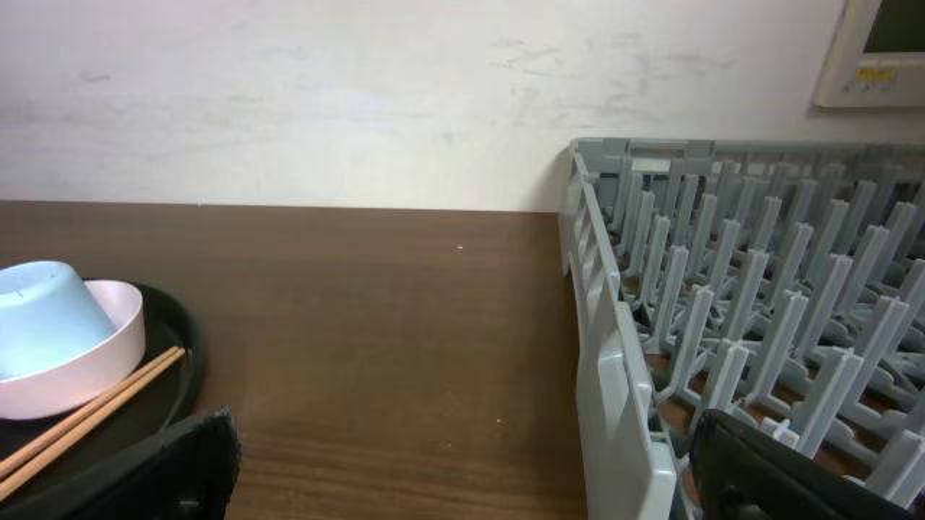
Fingertips to the grey rack @ (x=752, y=291), what's the distance? Reply in plain English. -> Straight-line range from the fingertips to the grey rack @ (x=752, y=291): 12.8 inches.
